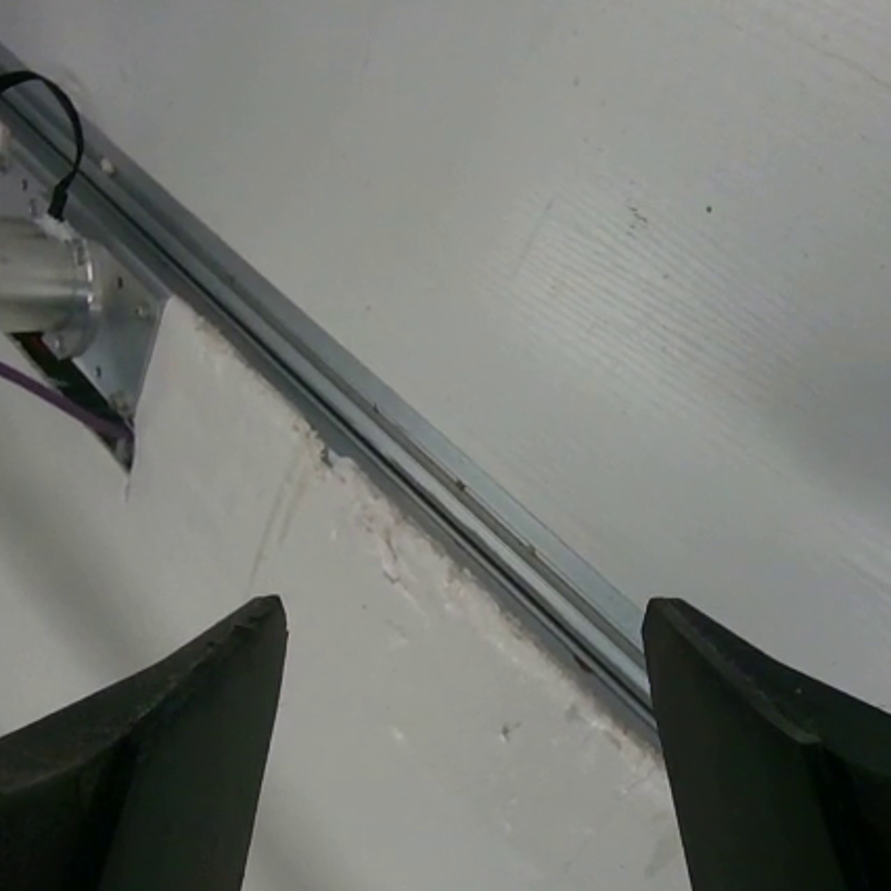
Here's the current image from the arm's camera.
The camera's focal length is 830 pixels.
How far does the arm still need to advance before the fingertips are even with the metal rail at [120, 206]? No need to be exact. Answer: 35 centimeters
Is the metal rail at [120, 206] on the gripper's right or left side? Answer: Left
